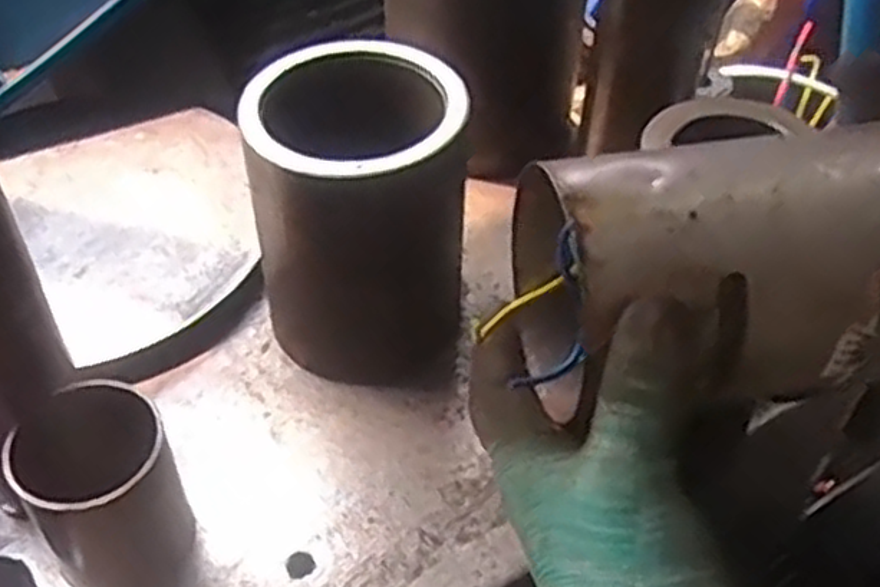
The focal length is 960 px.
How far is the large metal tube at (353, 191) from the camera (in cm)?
51.7
